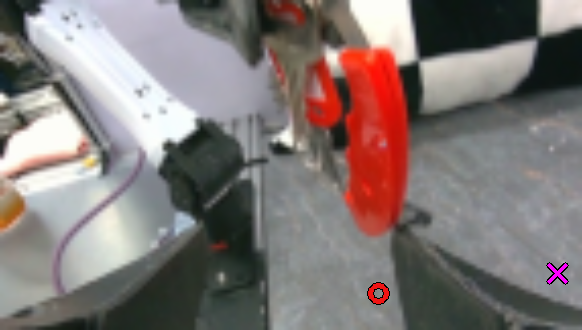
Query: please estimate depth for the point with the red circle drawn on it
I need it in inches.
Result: about 16.0 inches
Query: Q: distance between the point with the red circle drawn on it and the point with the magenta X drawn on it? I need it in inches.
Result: about 6.6 inches
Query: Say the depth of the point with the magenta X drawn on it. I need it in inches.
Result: about 14.6 inches
